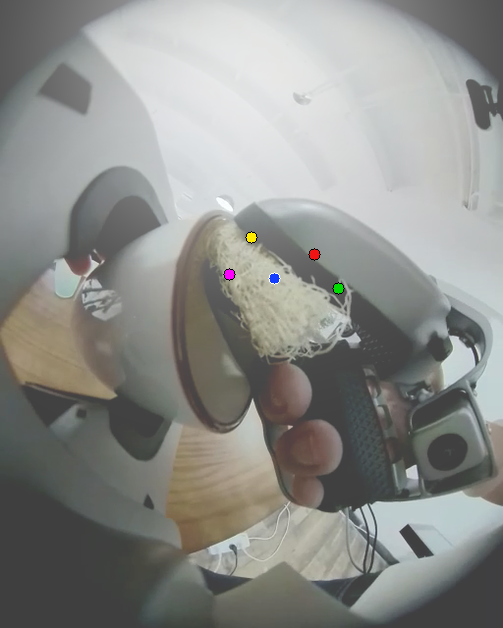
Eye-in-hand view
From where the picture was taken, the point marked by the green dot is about 0.05 meters away.
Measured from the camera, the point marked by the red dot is 0.05 meters away.
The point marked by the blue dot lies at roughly 0.05 meters from the camera.
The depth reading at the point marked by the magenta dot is 0.06 meters.
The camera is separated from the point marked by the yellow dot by 0.06 meters.
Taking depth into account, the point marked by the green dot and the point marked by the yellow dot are 0.04 meters apart.
